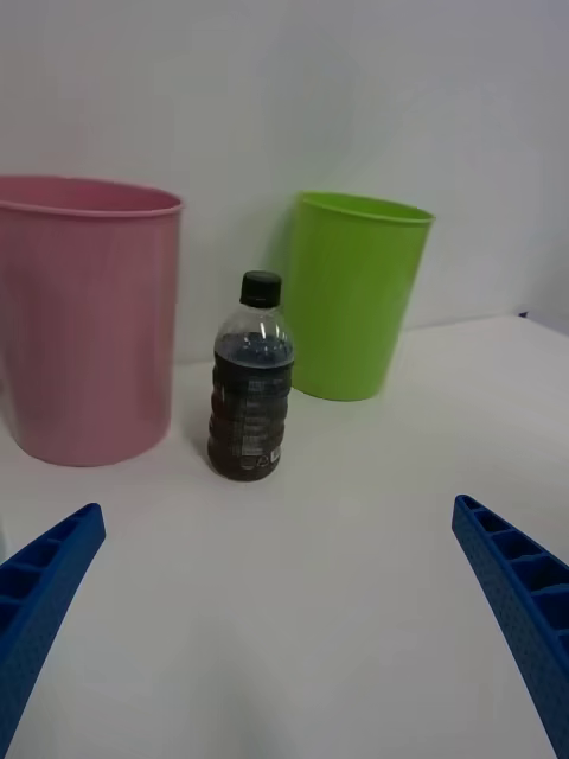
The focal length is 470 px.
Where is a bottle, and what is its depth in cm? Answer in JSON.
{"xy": [251, 383], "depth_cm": 37.4}
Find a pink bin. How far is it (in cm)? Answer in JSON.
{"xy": [85, 319], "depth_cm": 34.8}
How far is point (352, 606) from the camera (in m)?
0.315
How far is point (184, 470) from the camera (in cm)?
42.9
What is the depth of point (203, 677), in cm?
26.4
